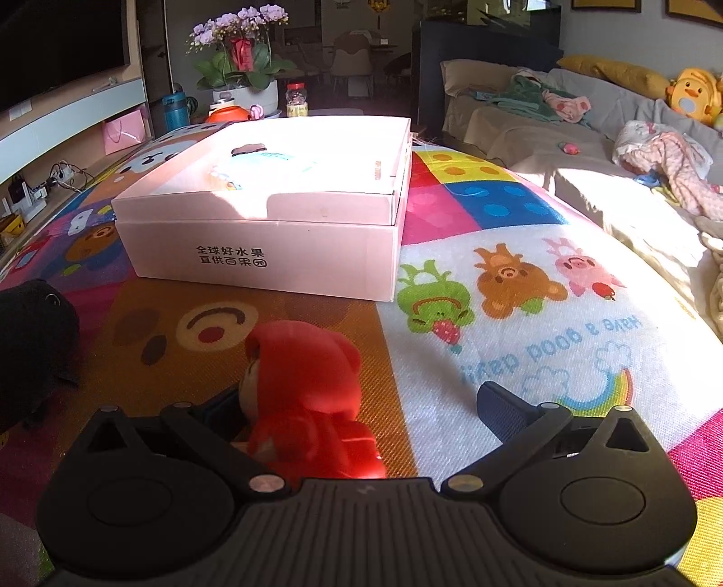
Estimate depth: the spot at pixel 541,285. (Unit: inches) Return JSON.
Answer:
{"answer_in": 7.7}
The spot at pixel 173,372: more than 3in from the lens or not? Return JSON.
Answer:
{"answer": true}
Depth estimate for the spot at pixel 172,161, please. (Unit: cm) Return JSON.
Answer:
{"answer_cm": 23.1}
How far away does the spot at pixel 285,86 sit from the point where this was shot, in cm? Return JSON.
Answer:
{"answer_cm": 102.8}
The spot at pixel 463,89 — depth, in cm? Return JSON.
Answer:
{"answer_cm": 151.7}
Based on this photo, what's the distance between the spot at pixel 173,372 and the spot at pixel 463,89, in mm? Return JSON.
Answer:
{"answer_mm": 1928}
